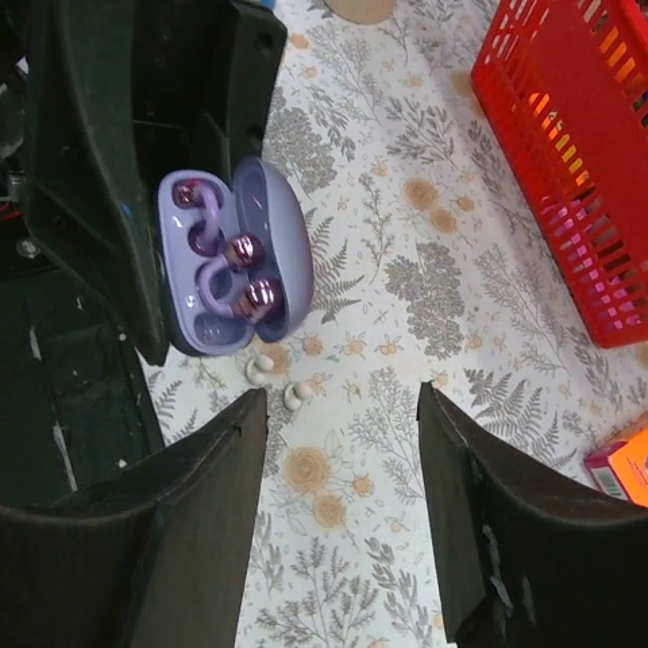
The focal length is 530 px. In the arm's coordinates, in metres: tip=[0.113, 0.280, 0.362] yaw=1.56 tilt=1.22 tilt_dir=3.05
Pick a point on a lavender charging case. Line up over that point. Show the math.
Lavender charging case: at (261, 208)
Going straight down, the gripper lands at: (255, 478)
Error right in the picture: about -0.027 m
Error up in the picture: about 0.064 m
Picture right, in the arm's axes = (cos(yaw), sin(yaw)) = (cos(1.56), sin(1.56)) = (0.011, 1.000)
Picture up, in the arm's axes = (-sin(yaw), cos(yaw)) = (-1.000, 0.011)
Move = error right * picture right + error up * picture up = -0.027 * (0.011, 1.000) + 0.064 * (-1.000, 0.011) = (-0.064, -0.026) m
New position = tip + move = (0.113, 0.280) + (-0.064, -0.026) = (0.049, 0.254) m
Distance to move = sqrt((-0.064)^2 + (-0.026)^2) = 0.069 m
Lined up before moving (within 0.02 m)? 0.069 >= 0.02, so no
